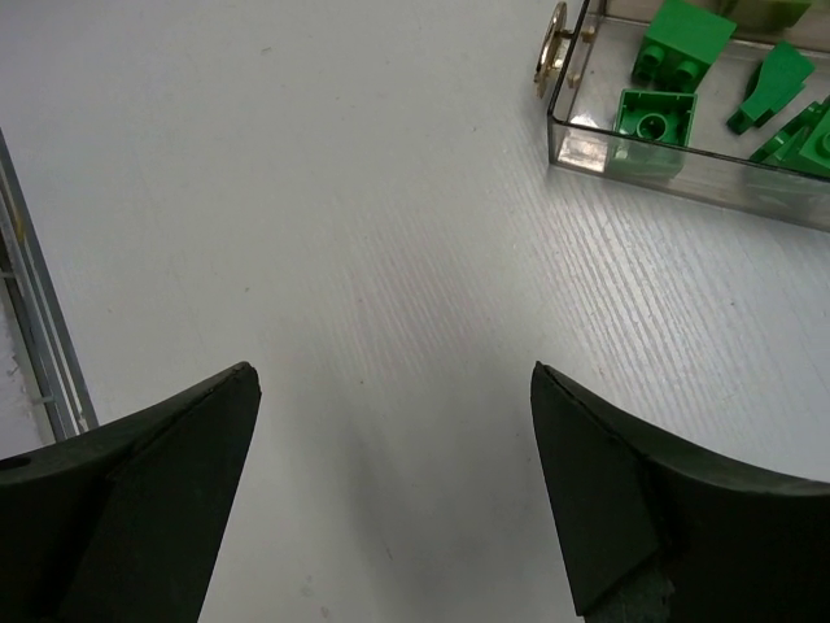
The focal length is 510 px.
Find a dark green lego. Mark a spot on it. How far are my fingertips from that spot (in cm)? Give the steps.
Where the fingertips would meet: at (393, 375), depth: about 14.9 cm
Dark green lego: at (684, 39), depth: about 21.6 cm
Forward = object depth - fingertip depth = 21.6 - 14.9 = 6.7 cm
Right of the fingertips: about 12.2 cm
Down from the fingertips: about -13.7 cm
Straight-line distance = sqrt(forward^2 + right^2 + down^2) = sqrt(6.7^2 + 12.2^2 + (-13.7)^2) = 19.5 cm
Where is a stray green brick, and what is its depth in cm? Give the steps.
Pixel: (650, 116)
Edges: (644, 175), (659, 92)
Size in pixels = sqrt((659 - 644)^2 + (175 - 92)^2) = 84 px
Physical size: about 3.8 cm
Depth = focal length * physical size / size in pixels = 510 * 3.8 / 84 = 23.1 cm
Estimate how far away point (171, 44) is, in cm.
32.2
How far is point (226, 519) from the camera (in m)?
0.13
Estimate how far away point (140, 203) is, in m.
0.33
